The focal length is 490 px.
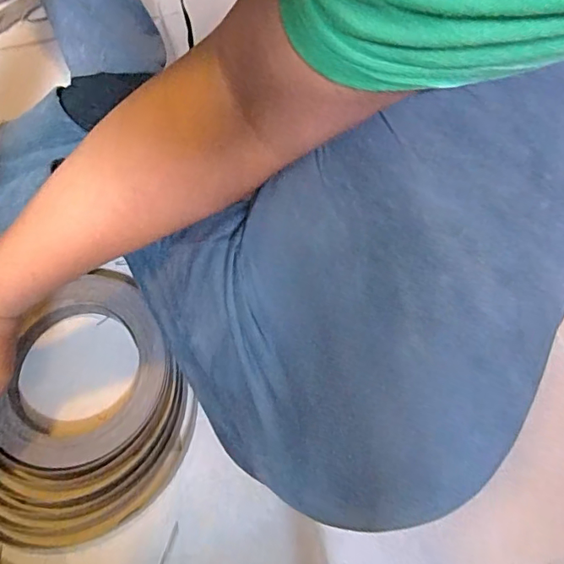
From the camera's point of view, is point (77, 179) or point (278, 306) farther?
point (77, 179)

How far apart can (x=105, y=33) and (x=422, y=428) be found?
0.51m

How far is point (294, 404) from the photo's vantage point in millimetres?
210

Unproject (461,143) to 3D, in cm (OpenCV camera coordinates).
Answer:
(8.2, -6.4, 22.8)

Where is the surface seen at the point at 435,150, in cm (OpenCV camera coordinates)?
(7.0, -6.1, 22.8)

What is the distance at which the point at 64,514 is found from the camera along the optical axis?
0.45 m

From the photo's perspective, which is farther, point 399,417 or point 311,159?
point 311,159

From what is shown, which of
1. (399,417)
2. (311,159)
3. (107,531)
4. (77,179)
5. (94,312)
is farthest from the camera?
(94,312)

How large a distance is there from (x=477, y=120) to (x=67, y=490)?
0.45 metres

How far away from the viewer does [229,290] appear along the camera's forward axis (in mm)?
255

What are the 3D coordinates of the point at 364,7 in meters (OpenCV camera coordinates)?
(0.028, -0.094, 0.162)

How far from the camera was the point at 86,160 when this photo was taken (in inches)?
11.68

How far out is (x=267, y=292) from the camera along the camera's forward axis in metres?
0.23

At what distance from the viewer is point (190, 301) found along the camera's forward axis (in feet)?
0.92

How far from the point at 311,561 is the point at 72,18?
0.58 m

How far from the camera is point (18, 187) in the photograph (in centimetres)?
50.2

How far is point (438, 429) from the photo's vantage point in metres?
0.19

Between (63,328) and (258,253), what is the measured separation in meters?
0.36

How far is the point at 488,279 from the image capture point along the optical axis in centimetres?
20.4

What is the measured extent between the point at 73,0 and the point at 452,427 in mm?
535

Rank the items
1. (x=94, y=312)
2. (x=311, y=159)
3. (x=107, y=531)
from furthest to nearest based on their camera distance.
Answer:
(x=94, y=312), (x=107, y=531), (x=311, y=159)

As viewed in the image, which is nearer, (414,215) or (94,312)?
(414,215)

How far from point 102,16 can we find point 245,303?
42.5cm
